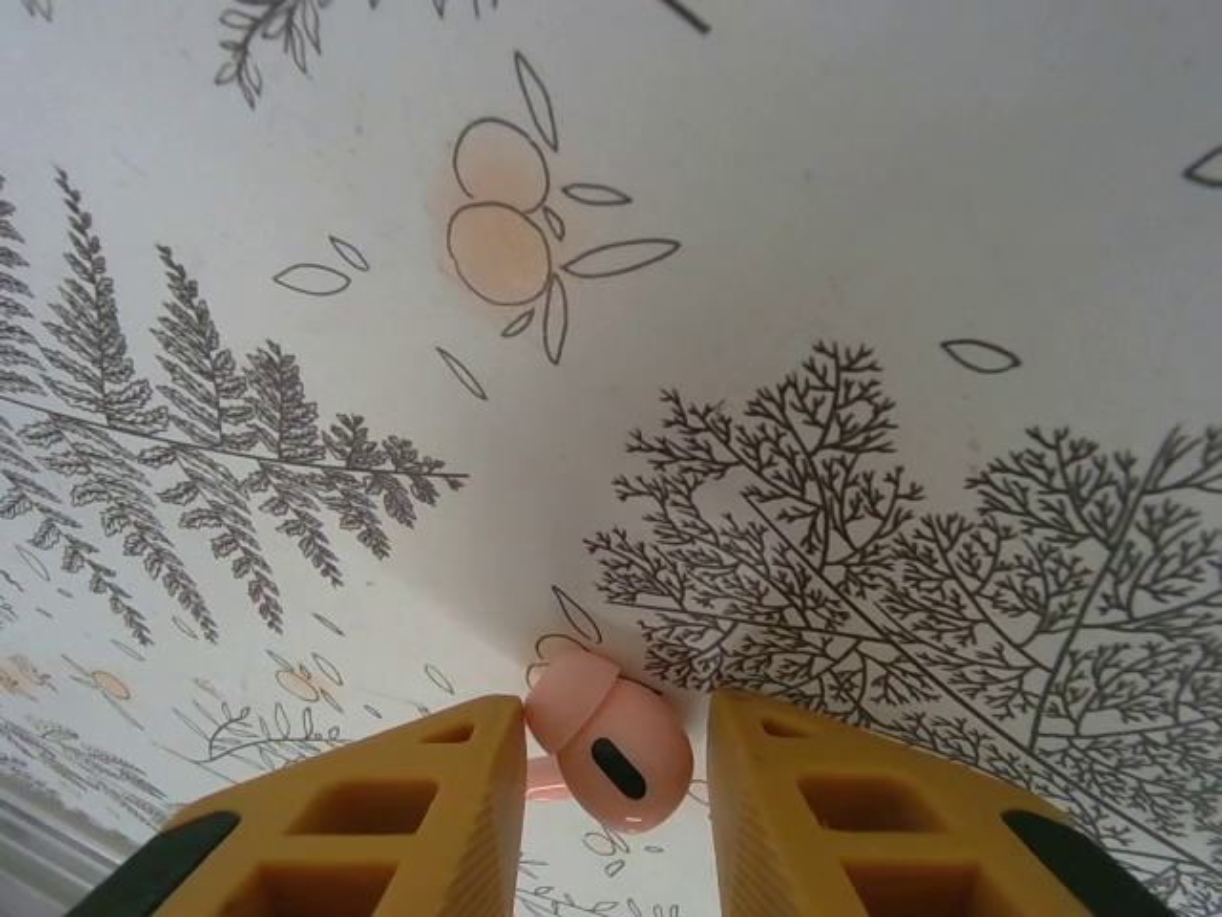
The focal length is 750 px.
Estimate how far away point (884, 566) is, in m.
0.07
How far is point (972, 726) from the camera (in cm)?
8.0
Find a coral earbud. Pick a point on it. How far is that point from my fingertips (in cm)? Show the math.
Where the fingertips would meet: at (617, 731), depth ≈ 9.4 cm
Coral earbud: at (608, 746), depth ≈ 8.5 cm
Ahead = object depth - fingertip depth = 8.5 - 9.4 = -0.9 cm
Right of the fingertips ≈ -0.1 cm
Down from the fingertips ≈ -0.1 cm
Distance = √(ahead² + right² + down²) = √((-0.9)² + (-0.1)² + (-0.1)²) = 0.9 cm
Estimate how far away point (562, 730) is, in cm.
8.8
